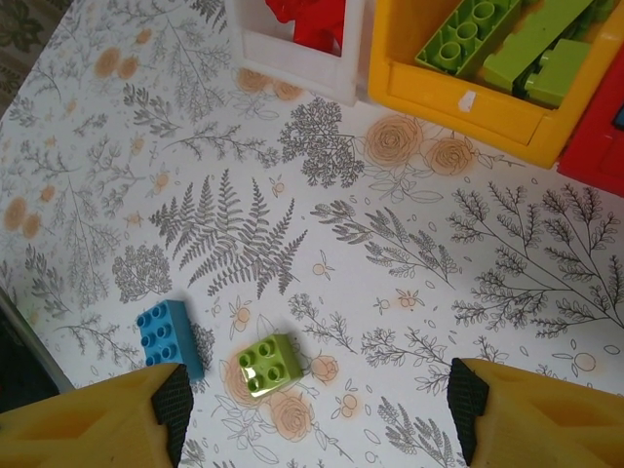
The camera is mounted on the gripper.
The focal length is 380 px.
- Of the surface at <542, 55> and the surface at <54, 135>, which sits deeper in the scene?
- In this photo, of the surface at <542, 55> and the surface at <54, 135>, the more distant one is the surface at <54, 135>.
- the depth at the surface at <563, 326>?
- The camera depth at the surface at <563, 326> is 20.2 centimeters.
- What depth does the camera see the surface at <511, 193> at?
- Seen from the camera, the surface at <511, 193> lies at a depth of 22.9 centimeters.
